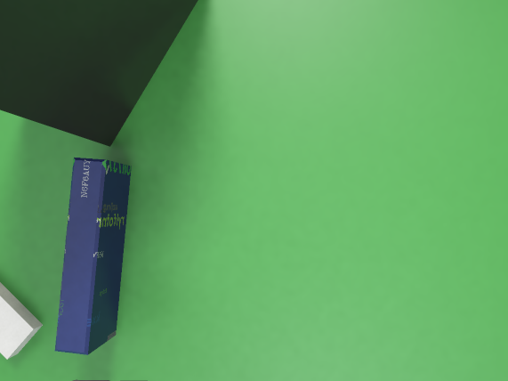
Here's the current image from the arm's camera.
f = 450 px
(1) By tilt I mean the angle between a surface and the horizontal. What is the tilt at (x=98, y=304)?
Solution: 90 degrees
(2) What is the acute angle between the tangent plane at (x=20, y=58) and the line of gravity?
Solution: 0 degrees
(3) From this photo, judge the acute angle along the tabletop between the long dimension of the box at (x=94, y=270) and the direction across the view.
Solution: 85 degrees
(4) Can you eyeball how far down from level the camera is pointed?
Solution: 84 degrees
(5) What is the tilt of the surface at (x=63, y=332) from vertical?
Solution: 90 degrees
